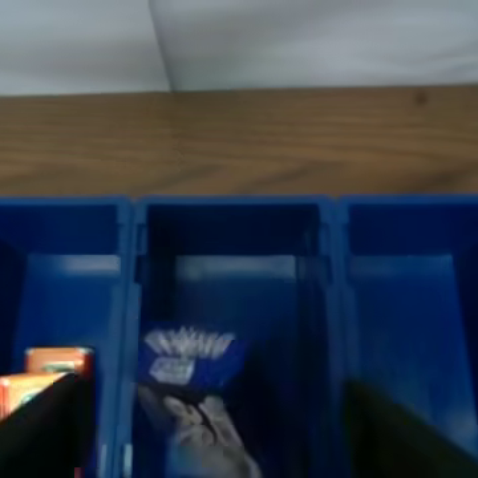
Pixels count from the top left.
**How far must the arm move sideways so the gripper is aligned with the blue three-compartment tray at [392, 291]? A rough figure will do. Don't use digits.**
right by one hundred six millimetres

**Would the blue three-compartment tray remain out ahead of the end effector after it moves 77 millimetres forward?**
yes

